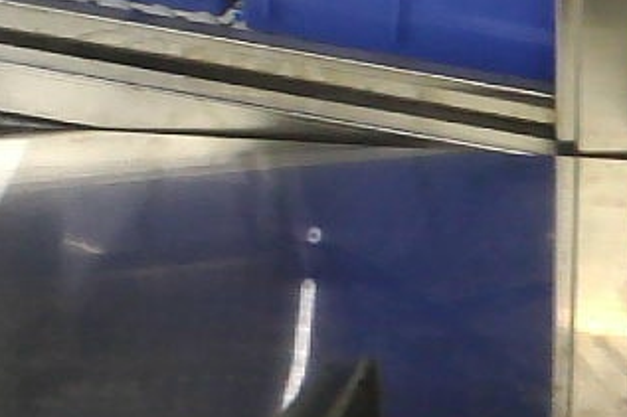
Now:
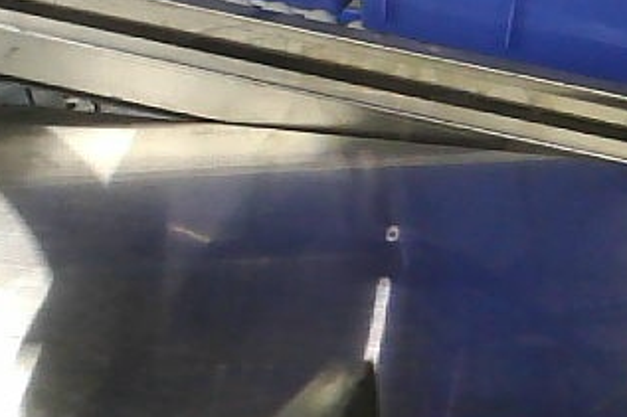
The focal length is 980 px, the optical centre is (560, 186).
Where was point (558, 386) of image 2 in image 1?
[441, 374]
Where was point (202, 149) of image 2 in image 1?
[87, 157]
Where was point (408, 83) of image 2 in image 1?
[295, 83]
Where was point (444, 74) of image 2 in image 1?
[330, 72]
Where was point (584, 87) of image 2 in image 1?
[471, 81]
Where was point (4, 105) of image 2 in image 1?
out of view
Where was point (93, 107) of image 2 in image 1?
out of view
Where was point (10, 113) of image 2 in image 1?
out of view
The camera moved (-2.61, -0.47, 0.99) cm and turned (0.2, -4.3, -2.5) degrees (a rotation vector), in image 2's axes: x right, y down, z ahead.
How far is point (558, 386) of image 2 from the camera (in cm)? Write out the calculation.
Same point in image 1: (441, 374)
Lens distortion: small
Corrected for the turn = (441, 374) rotated by (-0.2, 4.3, 2.5) degrees = (507, 373)
Parallax in x = 507 - 558 = -51 px
Pixels from centre = 507 - 560 = -53 px
Depth = (focal length · move right - pixels from centre · move ahead) / parallax = (980 · (-2.61) - (-53) · 0.99) / (-51) = (-2557.8 - (-52.47)) / (-51) = -2505.33 / (-51) = 49.1 cm
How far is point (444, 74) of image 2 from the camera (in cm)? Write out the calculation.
Same point in image 1: (330, 72)
Lens distortion: small
Corrected for the turn = (330, 72) rotated by (-0.2, 4.3, 2.5) degrees = (411, 69)
Parallax in x = 411 - 444 = -33 px
Pixels from centre = 411 - 560 = -149 px
Depth = (focal length · move right - pixels from centre · move ahead) / parallax = (980 · (-2.61) - (-149) · 0.99) / (-33) = (-2557.8 - (-147.51)) / (-33) = -2410.29 / (-33) = 73.0 cm
